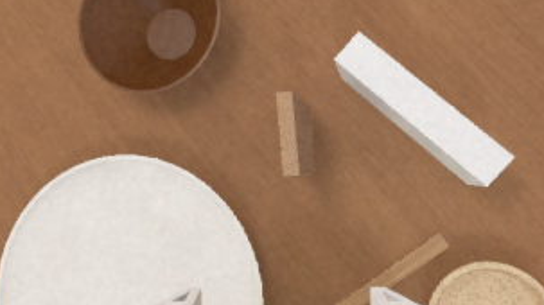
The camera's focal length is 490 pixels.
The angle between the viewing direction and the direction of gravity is 13°.
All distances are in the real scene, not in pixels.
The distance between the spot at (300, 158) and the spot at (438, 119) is 106 mm.
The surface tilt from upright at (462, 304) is 90°.
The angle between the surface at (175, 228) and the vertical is 90°.
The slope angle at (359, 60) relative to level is 0°.
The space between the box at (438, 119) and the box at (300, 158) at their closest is 40 mm.
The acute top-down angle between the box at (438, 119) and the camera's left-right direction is 42°.
